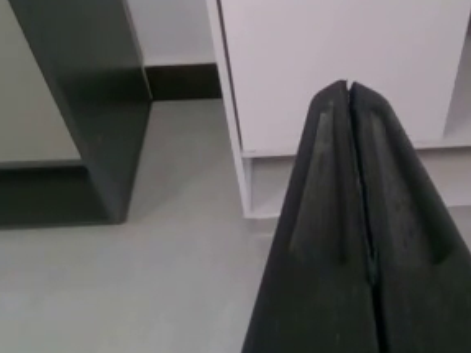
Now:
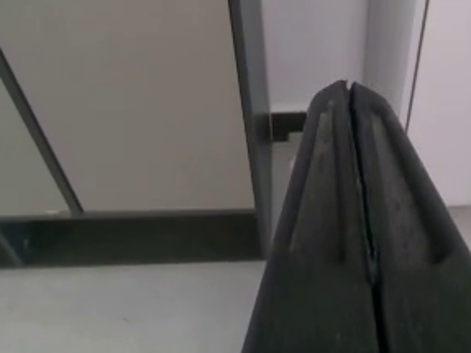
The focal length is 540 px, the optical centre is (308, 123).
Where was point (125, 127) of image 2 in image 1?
out of view
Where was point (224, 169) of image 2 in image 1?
[28, 111]
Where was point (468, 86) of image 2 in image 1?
out of view
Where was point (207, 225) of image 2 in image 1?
[51, 187]
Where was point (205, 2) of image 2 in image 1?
out of view
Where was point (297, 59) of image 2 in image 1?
[160, 2]
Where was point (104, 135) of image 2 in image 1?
out of view
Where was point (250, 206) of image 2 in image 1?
[75, 156]
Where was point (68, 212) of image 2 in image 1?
out of view
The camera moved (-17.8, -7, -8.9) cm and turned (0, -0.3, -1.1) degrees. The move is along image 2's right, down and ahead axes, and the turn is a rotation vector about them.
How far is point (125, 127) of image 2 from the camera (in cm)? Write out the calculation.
Same point in image 1: out of view, so can't triangulate
Estimated depth ~ 57.1 cm
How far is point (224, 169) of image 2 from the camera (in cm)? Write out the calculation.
Same point in image 1: (28, 111)
Lens distortion: small
Corrected for the turn = (28, 111) rotated by (0, 0.3, 1.1) degrees = (32, 106)
Disparity in x = 32 - 224 = -192 px
Pixels from centre = 32 - 308 = -276 px
Depth = (focal length * move right - pixels from centre * move ahead) / disparity = (540 * (-17.8) - (-276) * (-8.9)) / (-192) = (-9612 - 2456.4) / (-192) = -12068.4 / (-192) = 62.9 cm
